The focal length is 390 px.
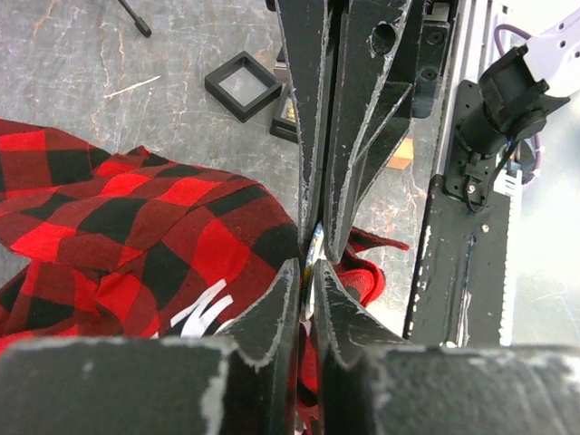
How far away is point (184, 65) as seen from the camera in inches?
19.80

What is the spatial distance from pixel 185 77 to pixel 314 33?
1.343 feet

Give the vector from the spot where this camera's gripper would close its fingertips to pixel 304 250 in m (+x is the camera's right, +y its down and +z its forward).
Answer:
(-0.001, -0.006, 0.001)

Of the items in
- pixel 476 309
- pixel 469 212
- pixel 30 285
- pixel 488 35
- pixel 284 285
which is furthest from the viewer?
pixel 488 35

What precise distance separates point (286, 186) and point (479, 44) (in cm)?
42.3

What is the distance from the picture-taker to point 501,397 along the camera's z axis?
0.098 ft

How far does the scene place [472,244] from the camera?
484 mm

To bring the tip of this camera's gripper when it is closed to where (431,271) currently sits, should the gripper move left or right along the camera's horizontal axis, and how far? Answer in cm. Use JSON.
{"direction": "right", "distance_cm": 16.4}

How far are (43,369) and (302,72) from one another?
0.395 feet

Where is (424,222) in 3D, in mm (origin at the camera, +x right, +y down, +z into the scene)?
(172, 6, 492)

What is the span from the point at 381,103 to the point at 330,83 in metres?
0.032

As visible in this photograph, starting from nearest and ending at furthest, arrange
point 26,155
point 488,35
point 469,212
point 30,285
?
point 30,285, point 26,155, point 469,212, point 488,35

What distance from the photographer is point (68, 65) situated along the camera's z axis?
0.474 meters

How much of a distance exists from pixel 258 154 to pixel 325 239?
1.134ft

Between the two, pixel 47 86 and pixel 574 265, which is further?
pixel 574 265

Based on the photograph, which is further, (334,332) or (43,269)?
(43,269)

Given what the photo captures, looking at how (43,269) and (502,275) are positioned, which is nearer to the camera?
(43,269)

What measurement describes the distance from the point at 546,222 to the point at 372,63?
516mm

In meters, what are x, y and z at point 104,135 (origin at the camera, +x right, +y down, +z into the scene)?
(-0.208, -0.092, 0.452)

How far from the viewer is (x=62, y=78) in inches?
18.36

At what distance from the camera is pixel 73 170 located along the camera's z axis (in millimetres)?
419

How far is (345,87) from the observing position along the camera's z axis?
0.129 metres

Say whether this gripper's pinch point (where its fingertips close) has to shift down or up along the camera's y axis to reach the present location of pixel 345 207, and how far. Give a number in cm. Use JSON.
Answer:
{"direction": "up", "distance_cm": 2.3}

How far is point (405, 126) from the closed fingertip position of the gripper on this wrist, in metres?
0.079

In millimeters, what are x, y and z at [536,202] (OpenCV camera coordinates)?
(347, -21, 528)

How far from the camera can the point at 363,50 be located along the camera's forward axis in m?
0.125

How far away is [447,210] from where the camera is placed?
49.5cm
